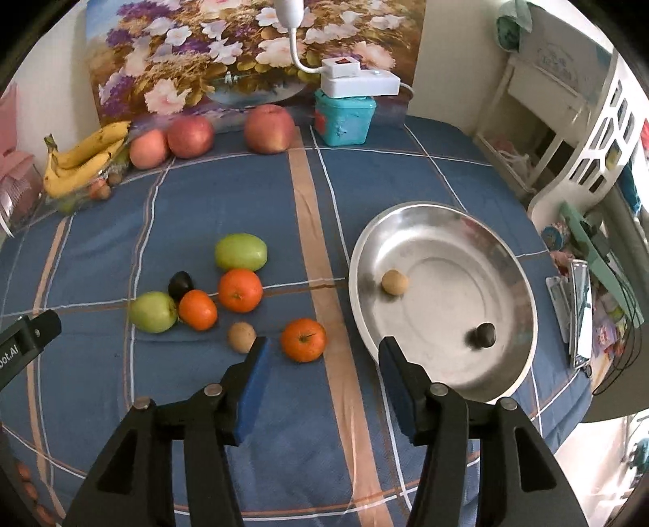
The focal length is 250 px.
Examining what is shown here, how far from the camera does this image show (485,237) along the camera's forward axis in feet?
0.88

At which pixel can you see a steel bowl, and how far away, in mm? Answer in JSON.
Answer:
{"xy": [507, 260], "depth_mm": 253}

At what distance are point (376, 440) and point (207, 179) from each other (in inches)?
14.29

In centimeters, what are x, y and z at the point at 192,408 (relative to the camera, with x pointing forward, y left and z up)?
(6.3, 4.1, -4.1)

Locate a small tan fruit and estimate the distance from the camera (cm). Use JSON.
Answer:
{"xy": [394, 282], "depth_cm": 23.5}

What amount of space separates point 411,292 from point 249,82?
39.8 cm

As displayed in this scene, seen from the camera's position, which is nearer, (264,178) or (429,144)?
(264,178)

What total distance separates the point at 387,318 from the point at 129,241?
31.9cm

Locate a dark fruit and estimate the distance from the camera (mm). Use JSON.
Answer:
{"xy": [180, 285], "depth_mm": 209}

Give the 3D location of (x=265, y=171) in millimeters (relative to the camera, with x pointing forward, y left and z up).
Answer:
(309, 78, 145)

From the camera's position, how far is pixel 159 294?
0.630 ft

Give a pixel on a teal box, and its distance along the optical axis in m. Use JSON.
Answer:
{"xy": [345, 118], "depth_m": 0.311}

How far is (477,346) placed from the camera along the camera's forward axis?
224 millimetres

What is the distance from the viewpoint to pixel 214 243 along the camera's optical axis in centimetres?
25.2

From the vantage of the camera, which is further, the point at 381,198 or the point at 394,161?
the point at 394,161

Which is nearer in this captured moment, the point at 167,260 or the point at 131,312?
the point at 131,312

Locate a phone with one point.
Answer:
[580, 316]

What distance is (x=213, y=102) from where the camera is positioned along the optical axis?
1.021ft

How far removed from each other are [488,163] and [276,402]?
583 mm

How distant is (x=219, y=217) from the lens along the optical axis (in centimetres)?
26.8

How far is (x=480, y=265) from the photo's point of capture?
0.27 m

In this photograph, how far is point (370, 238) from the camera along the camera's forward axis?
0.788 feet
